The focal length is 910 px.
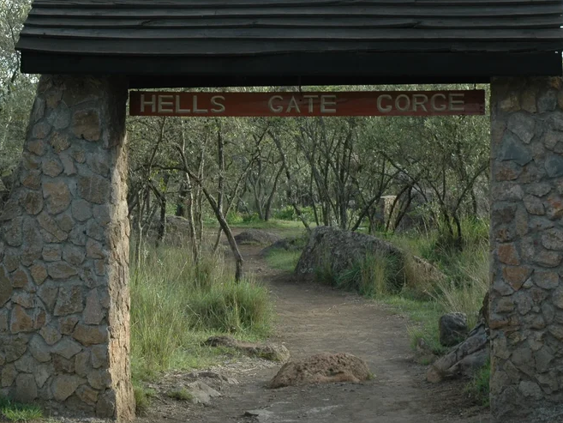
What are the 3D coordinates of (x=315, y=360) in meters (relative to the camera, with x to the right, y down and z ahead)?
(0.39, 1.68, 10.27)

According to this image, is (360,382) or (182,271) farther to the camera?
(182,271)

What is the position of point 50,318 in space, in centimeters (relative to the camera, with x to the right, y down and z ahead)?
(-194, 90, 766)

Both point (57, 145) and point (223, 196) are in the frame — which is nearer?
point (57, 145)

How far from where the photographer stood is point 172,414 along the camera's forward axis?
8.57m

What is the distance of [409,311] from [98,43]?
8.30 m

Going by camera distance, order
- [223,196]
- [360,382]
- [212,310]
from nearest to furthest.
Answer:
[360,382] < [212,310] < [223,196]

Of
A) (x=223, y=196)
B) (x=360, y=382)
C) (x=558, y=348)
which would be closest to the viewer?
(x=558, y=348)

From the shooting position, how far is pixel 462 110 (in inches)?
314

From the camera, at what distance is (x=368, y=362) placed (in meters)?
11.3

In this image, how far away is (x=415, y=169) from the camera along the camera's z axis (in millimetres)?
20664

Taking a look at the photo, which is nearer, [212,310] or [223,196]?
[212,310]

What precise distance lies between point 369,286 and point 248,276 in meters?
2.34

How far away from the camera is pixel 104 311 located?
25.1 feet

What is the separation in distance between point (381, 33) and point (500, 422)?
3.37 metres

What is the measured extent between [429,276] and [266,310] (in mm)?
4008

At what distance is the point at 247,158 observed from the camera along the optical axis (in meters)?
21.9

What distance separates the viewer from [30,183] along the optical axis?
781 centimetres

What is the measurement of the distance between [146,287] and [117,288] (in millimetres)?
3488

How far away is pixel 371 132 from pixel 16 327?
12889mm

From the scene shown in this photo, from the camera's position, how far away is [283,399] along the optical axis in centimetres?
941

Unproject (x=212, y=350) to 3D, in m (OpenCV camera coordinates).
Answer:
(-0.85, 1.72, 11.33)

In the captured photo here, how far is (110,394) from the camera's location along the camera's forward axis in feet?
25.2
